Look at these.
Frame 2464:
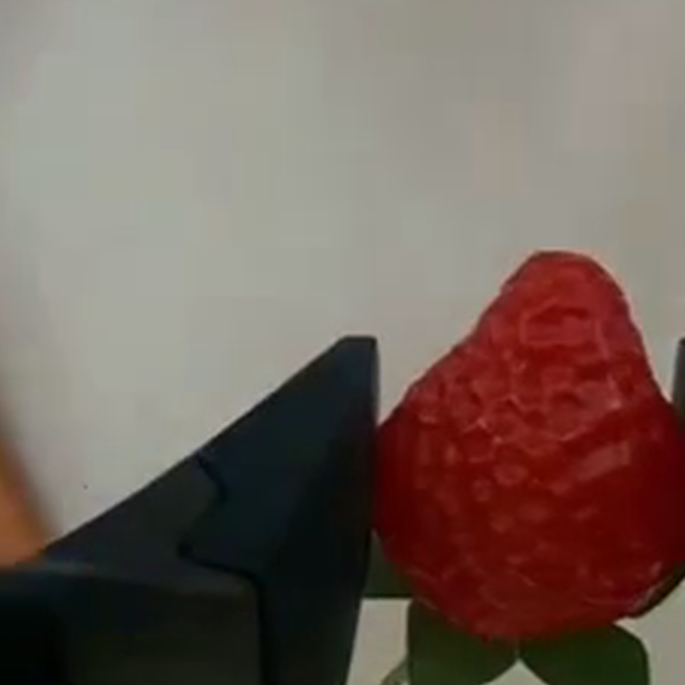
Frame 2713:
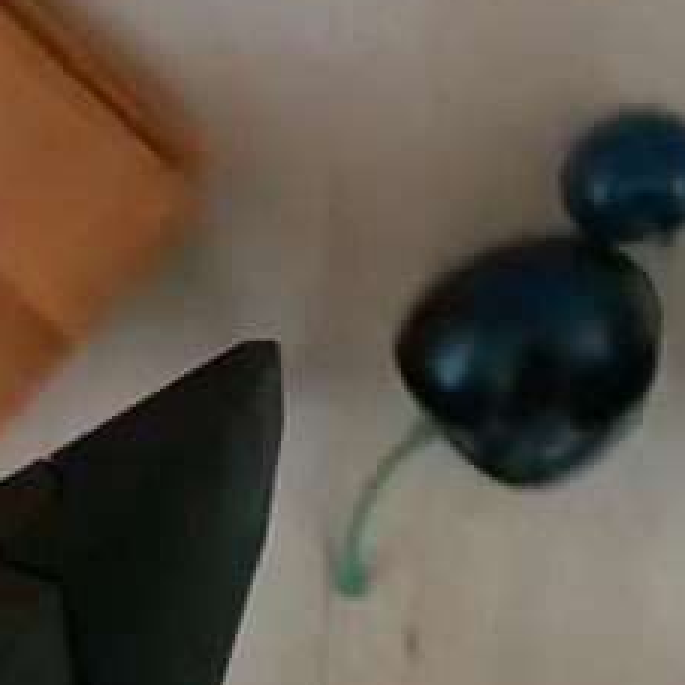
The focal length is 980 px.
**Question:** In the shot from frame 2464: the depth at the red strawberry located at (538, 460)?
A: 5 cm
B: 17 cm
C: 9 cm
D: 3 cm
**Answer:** C

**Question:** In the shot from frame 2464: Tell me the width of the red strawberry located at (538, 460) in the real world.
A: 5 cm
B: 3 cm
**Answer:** B

